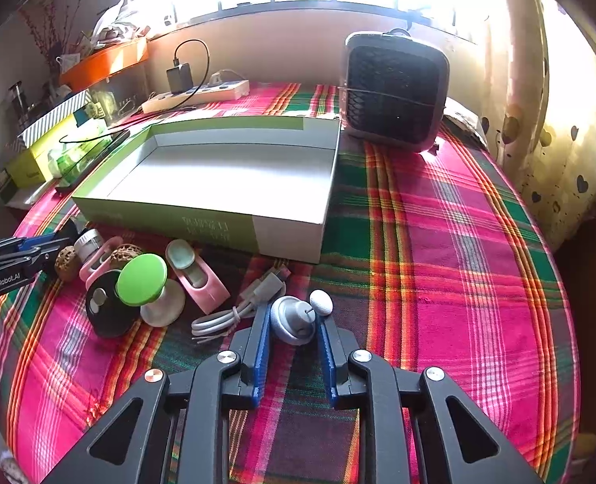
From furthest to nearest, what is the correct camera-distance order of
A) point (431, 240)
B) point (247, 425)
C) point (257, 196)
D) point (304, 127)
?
point (304, 127) → point (257, 196) → point (431, 240) → point (247, 425)

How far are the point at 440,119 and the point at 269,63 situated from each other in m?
0.45

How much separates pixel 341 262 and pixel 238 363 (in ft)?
0.31

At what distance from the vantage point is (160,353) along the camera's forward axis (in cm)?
11.0

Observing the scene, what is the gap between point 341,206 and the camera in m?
0.18

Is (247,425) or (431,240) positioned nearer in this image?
(247,425)

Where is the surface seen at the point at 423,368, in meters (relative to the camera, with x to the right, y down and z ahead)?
(0.068, 0.067, 0.104)

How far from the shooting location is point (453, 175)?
8.83 inches

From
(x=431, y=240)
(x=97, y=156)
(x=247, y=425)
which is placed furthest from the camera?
(x=97, y=156)

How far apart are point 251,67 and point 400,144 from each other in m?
0.46

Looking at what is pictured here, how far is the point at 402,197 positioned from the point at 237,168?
153 mm

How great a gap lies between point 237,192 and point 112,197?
15.2 cm

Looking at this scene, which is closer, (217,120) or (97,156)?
(217,120)

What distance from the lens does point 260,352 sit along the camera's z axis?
0.08 metres

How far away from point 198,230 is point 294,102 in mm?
327

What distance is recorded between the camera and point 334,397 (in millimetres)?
64

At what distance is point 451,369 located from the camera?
0.333 ft

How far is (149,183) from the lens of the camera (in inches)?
8.43

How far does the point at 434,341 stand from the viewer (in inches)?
4.48

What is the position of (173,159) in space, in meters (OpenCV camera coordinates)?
(-0.142, -0.095, 0.240)

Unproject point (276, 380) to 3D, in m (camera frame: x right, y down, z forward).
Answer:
(-0.010, 0.068, 0.105)

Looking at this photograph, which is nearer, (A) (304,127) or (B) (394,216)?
(B) (394,216)

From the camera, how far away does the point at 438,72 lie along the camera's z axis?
162 mm
